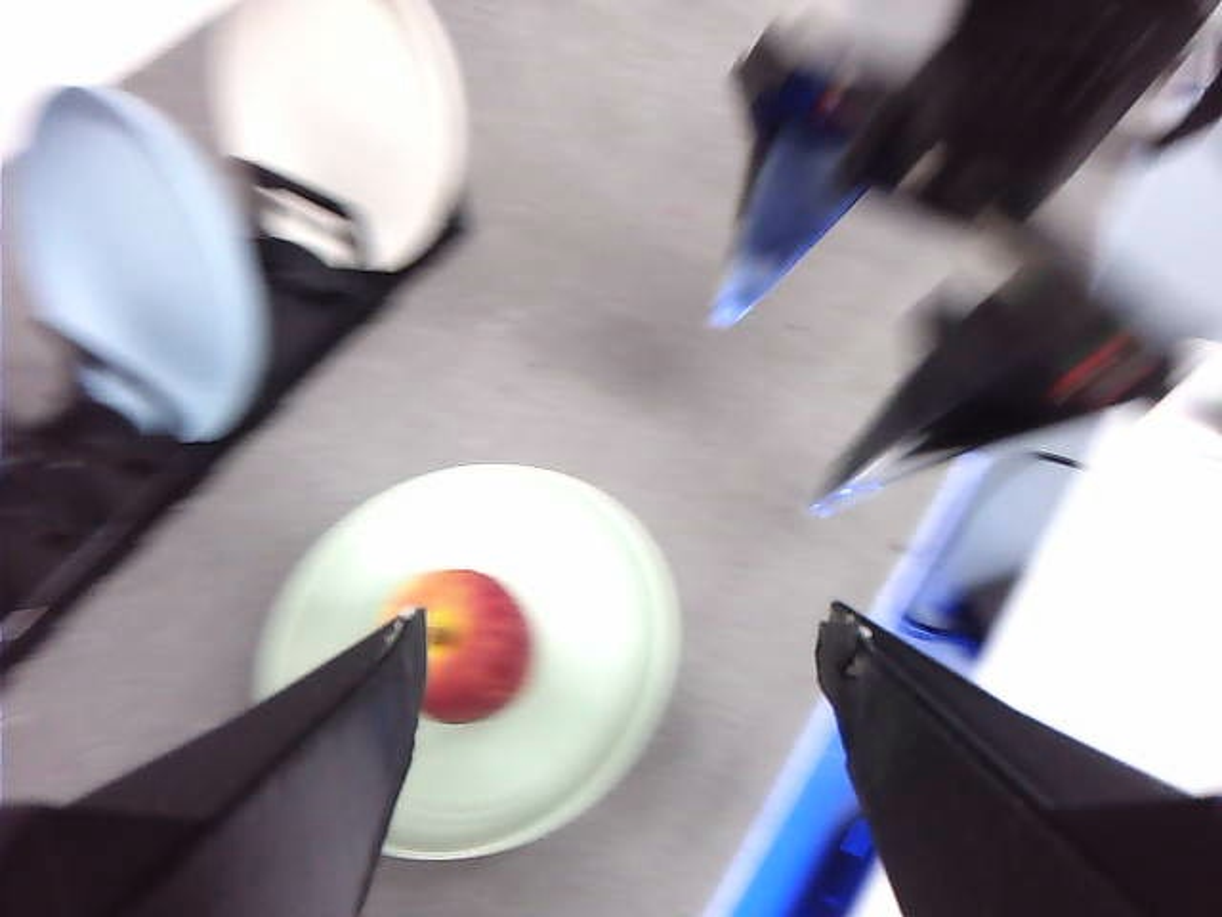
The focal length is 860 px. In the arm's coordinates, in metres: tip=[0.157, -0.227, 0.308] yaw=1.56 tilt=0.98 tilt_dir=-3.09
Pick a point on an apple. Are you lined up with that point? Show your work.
Apple: pixel (478, 631)
Going straight down, the gripper lands: below the picture
Offset right in the picture ≈ -0.094 m
Offset up in the picture ≈ 0.114 m
Picture right, in the arm's axes = (cos(yaw), sin(yaw)) = (cos(1.56), sin(1.56)) = (0.011, 1.000)
Picture up, in the arm's axes = (-sin(yaw), cos(yaw)) = (-1.000, 0.011)
Move = offset right × picture right + offset up × picture up = -0.094 × (0.011, 1.000) + 0.114 × (-1.000, 0.011) = (-0.115, -0.093) m
Goal = tip + move = (0.157, -0.227) + (-0.115, -0.093) = (0.042, -0.320) m
Length of the move = √((-0.115)² + (-0.093)²) = 0.148 m
Lined up (within 0.02 m)? 0.148 ≥ 0.02, so no
